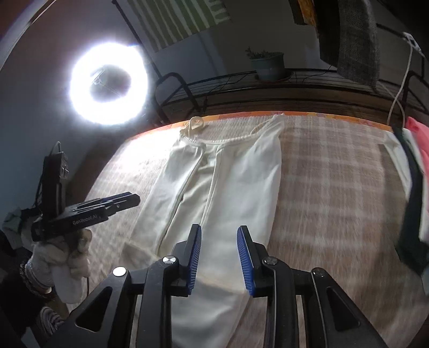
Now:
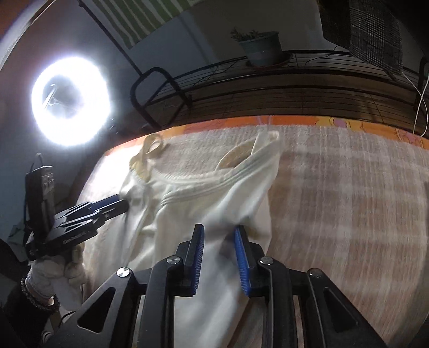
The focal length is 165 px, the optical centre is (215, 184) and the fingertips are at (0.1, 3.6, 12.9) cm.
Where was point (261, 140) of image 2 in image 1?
[277, 118]
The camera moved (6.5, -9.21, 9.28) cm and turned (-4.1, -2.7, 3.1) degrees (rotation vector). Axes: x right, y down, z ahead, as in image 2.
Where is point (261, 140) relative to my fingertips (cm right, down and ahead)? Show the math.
In image 1: (277, 118)
Lens distortion: too large to triangulate
Depth ≈ 13.8 cm
Right of the camera ≈ 4.0 cm
Down from the camera ≈ -3.9 cm
Offset = (right, down, depth) - fingertips = (4.0, -3.9, 13.8) - (0.1, 3.6, 12.9) = (3.9, -7.5, 0.9) cm
Would the fingertips close on that exact spot? no
